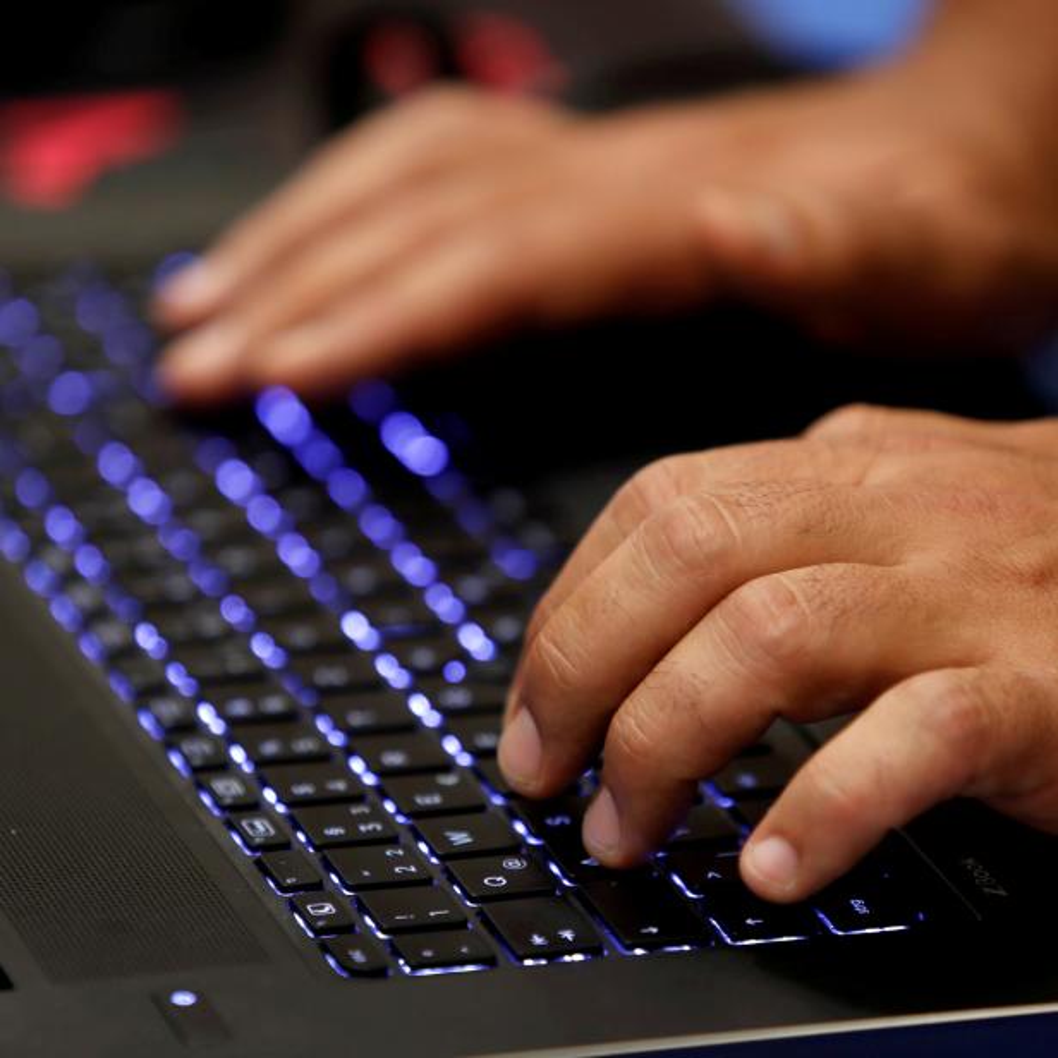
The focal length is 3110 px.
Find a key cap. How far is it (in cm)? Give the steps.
Pixel: (644, 912)
Opposite edges: (583, 887), (708, 938)
Span in pixels = √((708 - 583)² + (938 - 887)²) = 135 px
True span ≈ 2.3 cm
Distance = focal length · true span / span in pixels = 3110 · 2.3 / 135 = 53.0 cm
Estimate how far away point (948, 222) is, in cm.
77.7
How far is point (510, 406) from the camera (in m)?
0.753
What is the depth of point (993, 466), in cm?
56.9
